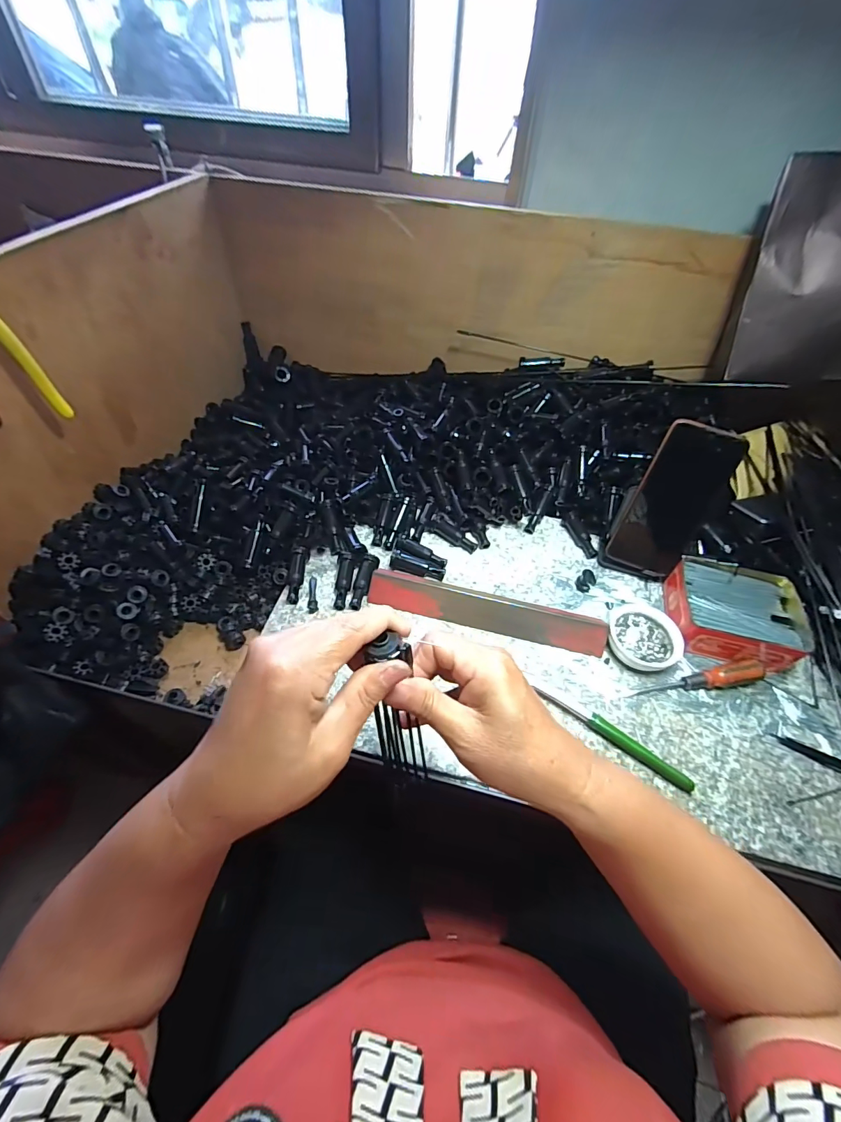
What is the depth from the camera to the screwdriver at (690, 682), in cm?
43.9
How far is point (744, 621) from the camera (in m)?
0.46
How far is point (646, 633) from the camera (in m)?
0.46
